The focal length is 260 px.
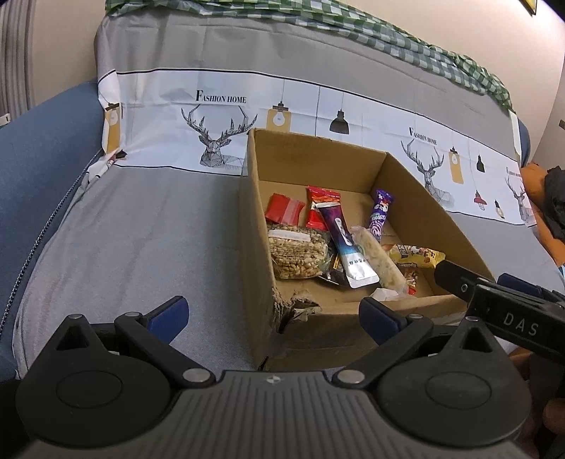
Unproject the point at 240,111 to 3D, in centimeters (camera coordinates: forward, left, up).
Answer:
(58.5, 8.5, 30.2)

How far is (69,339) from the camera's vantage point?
0.220 ft

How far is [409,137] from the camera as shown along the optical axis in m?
0.673

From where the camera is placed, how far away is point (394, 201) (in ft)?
1.480

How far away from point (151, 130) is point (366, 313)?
0.628m

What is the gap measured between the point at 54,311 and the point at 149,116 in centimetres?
50.0

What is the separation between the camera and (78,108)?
0.359 metres

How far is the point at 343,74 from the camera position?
23.40 inches

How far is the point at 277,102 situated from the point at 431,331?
2.083 ft

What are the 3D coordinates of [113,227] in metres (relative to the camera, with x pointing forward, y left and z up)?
(0.349, 0.249, 0.013)

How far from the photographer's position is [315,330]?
18.0 cm

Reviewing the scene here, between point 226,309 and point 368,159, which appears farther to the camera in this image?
point 368,159

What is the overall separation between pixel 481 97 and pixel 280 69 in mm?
829

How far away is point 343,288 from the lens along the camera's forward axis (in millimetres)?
322

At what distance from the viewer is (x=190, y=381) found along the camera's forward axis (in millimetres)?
56

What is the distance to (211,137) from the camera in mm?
596

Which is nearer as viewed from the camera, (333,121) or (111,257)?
(111,257)

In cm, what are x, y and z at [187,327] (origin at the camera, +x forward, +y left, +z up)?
(26.9, 9.7, -10.2)

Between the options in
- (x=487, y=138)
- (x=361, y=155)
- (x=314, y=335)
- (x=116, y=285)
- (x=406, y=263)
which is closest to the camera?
(x=314, y=335)

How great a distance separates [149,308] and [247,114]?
50.2cm

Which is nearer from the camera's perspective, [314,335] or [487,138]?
[314,335]

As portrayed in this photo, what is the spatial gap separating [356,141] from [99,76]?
669 mm

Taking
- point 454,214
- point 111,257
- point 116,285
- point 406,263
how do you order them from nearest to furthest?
point 116,285 < point 111,257 < point 406,263 < point 454,214
